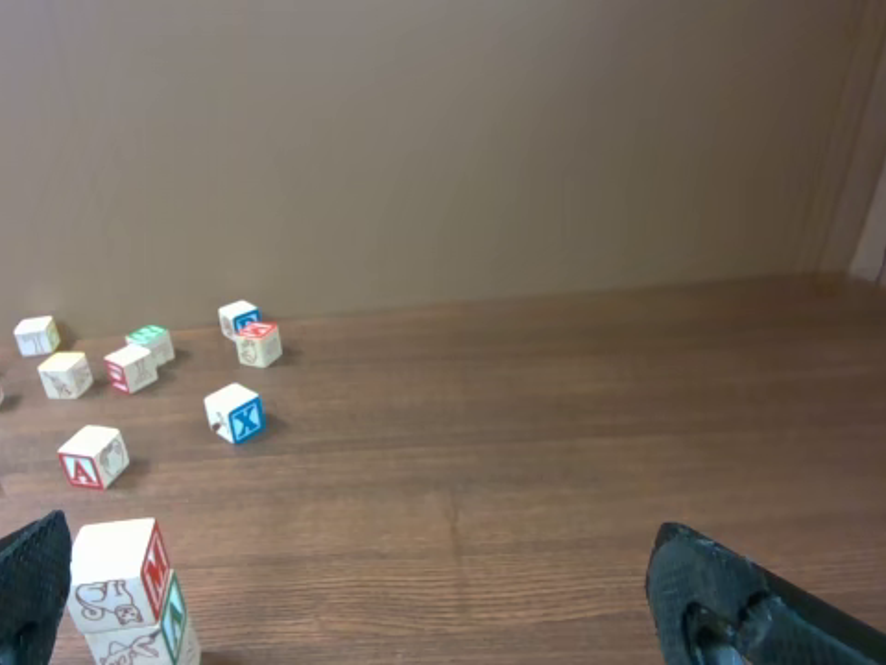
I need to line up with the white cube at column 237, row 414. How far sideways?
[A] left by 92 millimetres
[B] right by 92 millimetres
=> A
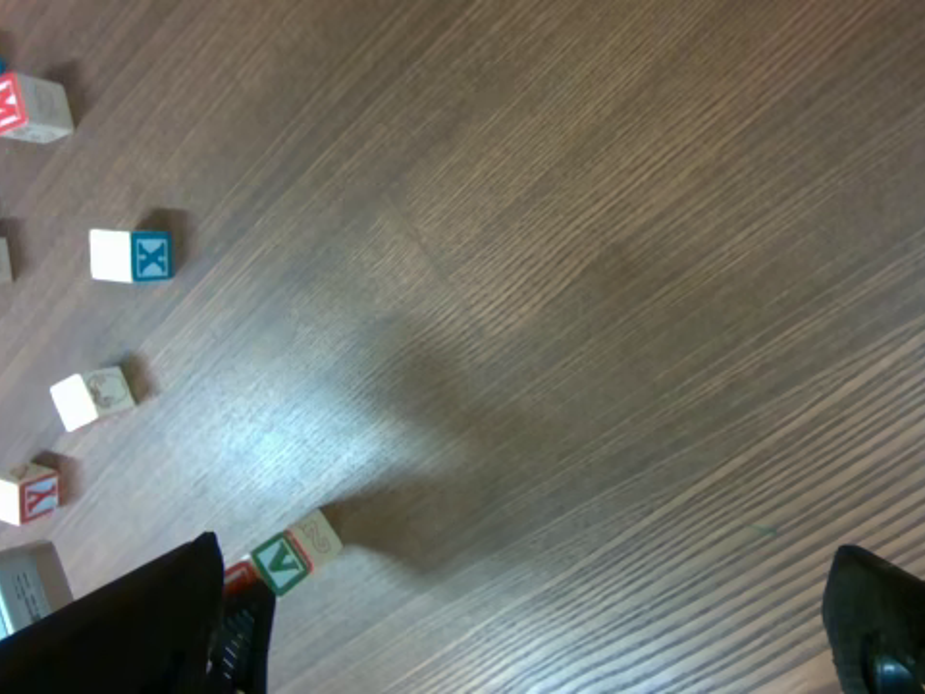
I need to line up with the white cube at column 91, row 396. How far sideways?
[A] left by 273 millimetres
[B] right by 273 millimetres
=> A
